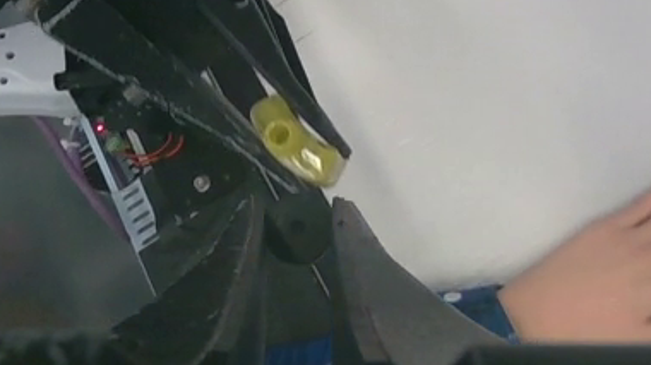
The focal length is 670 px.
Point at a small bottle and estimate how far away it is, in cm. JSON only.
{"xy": [297, 149], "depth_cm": 25.7}
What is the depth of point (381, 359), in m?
0.065
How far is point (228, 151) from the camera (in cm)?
56.6
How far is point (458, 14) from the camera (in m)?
0.548
